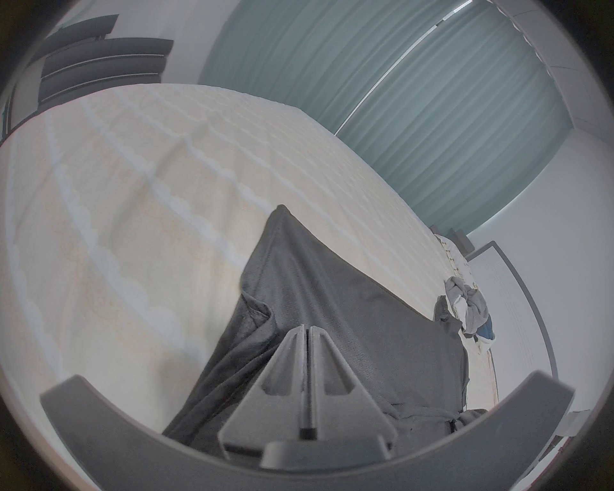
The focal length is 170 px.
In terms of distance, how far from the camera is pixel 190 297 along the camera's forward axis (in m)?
0.097

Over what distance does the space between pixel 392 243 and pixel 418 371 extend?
28.5 centimetres

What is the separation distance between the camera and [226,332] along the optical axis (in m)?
0.097

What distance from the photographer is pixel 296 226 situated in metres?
0.186

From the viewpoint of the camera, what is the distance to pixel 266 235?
0.533ft

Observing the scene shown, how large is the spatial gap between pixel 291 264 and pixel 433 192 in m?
1.750

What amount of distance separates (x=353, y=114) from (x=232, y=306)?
1.566 m

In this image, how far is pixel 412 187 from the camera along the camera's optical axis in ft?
4.372

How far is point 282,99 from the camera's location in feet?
3.871

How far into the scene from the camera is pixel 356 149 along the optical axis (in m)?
1.286

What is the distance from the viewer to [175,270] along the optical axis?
0.326 feet

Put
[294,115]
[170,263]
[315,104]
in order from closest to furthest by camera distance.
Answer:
[170,263]
[294,115]
[315,104]

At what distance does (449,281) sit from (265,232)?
723 millimetres

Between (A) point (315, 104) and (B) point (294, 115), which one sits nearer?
(B) point (294, 115)

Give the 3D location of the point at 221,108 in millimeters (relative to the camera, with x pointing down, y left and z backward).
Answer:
(-323, 199, -292)

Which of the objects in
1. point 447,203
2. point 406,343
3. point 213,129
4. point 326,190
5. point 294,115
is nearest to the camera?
point 406,343

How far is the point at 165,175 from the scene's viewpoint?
5.07 inches

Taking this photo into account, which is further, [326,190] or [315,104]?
[315,104]

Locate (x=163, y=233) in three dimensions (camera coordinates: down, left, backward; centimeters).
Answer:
(-1.0, 11.2, -10.6)

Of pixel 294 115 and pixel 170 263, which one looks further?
pixel 294 115

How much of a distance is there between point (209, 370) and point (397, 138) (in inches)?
64.59

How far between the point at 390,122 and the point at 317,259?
1501mm

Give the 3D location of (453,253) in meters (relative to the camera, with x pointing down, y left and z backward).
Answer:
(0.066, -1.165, -1.043)
